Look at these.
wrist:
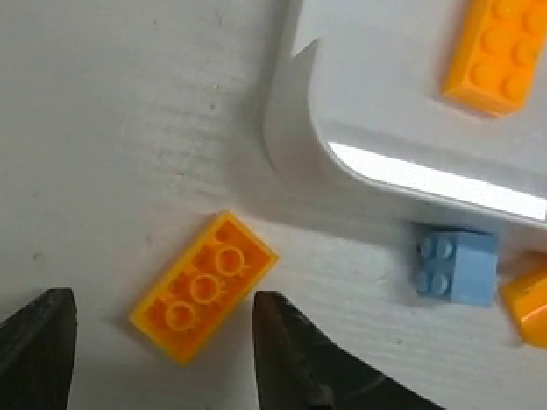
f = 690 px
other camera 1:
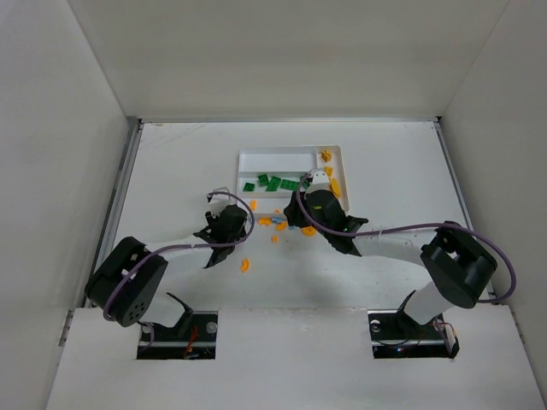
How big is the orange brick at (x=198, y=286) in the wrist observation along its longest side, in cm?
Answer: 3.2
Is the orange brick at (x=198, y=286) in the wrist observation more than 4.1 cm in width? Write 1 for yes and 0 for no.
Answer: 0
